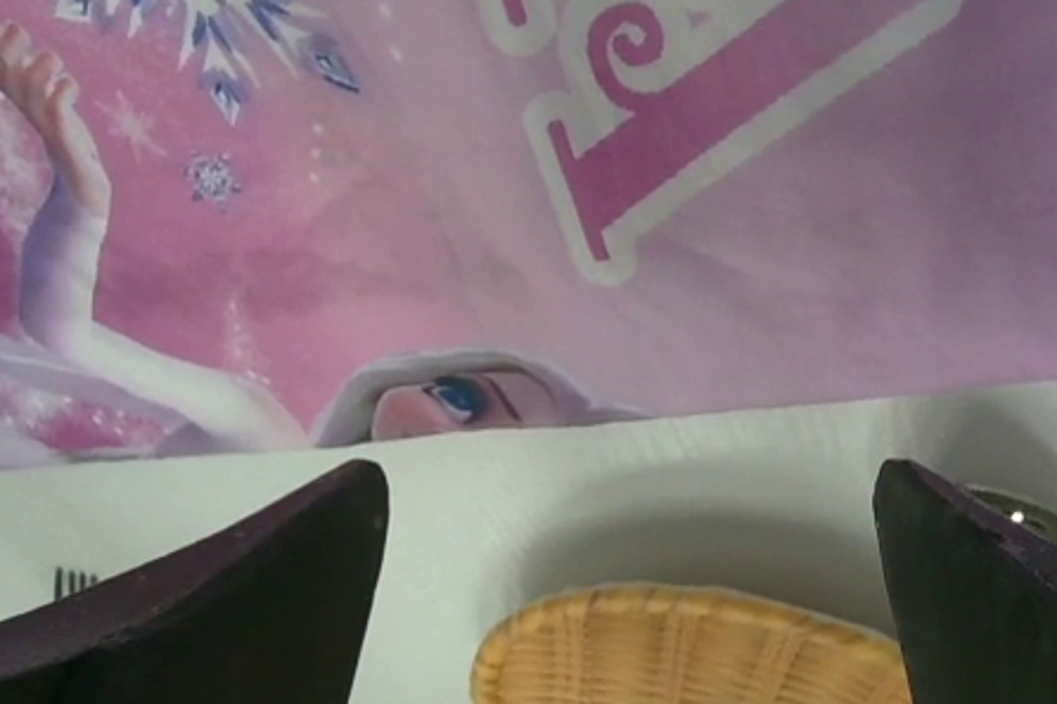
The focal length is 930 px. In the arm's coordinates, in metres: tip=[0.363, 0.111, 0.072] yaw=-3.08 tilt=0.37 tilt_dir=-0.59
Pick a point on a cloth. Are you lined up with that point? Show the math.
Cloth: at (427, 100)
Where the gripper would land: (704, 304)
Error right in the picture ≈ -0.053 m
Error up in the picture ≈ 0.038 m
Picture right, in the arm's axes = (cos(yaw), sin(yaw)) = (cos(-3.08), sin(-3.08)) = (-0.998, -0.062)
Picture up, in the arm's axes = (-sin(yaw), cos(yaw)) = (0.062, -0.998)
Move = error right * picture right + error up * picture up = -0.053 * (-0.998, -0.062) + 0.038 * (0.062, -0.998) = (0.055, -0.035) m
Target = tip + move = (0.363, 0.111) + (0.055, -0.035) = (0.418, 0.076) m
Distance to move = sqrt(0.055^2 + (-0.035)^2) = 0.065 m
Lined up (within 0.02 m)? 0.065 >= 0.02, so no
